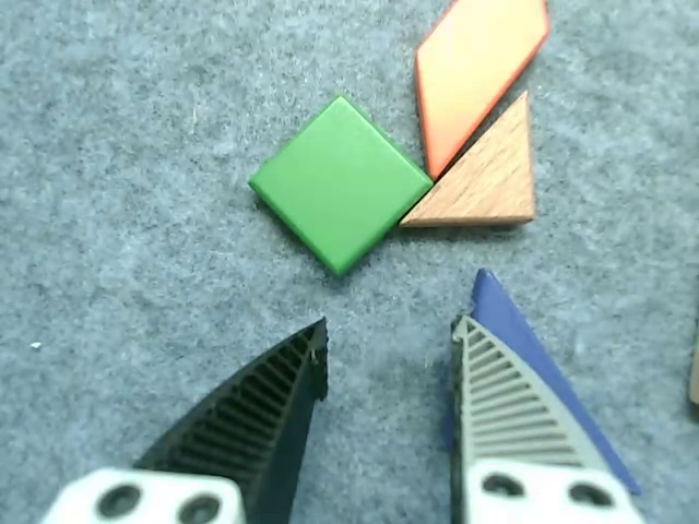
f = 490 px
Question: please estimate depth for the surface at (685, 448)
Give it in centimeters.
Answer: 12.8

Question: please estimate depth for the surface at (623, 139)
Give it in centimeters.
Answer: 13.6

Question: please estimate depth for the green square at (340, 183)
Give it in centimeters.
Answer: 12.8

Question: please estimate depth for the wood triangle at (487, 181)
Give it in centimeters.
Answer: 12.7

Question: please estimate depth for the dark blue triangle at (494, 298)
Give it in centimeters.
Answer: 12.5

